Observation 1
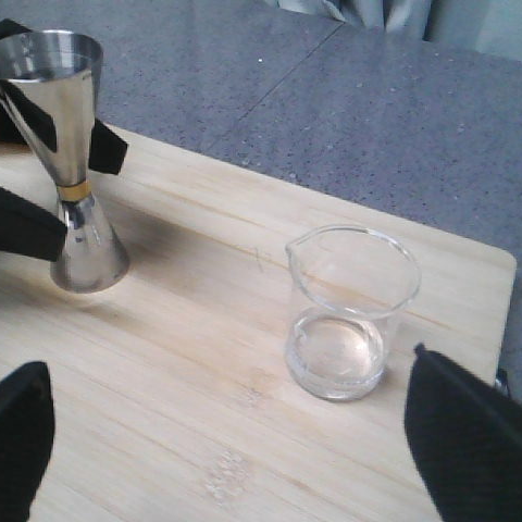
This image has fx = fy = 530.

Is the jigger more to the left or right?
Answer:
Left
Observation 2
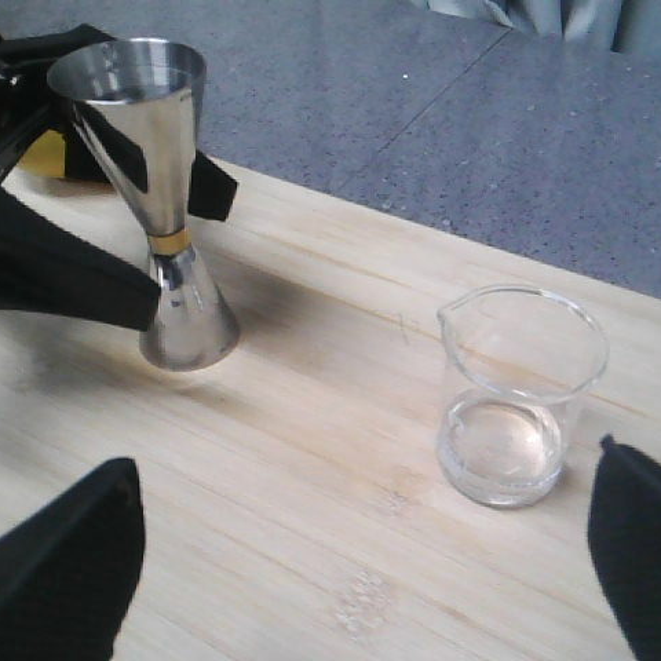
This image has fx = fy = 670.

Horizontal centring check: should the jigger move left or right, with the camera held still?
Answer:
Right
